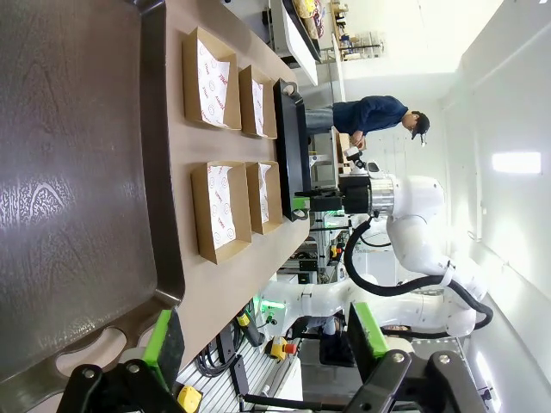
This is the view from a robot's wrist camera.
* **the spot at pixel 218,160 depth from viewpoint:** 0.50 meters.
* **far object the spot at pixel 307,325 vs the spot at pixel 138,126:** The spot at pixel 307,325.
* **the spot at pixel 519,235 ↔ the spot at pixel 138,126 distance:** 3.38 meters.
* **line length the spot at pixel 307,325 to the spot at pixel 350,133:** 1.79 meters.
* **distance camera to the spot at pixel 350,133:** 2.12 meters.
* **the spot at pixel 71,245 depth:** 0.23 meters.
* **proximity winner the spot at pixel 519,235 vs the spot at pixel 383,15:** The spot at pixel 519,235.
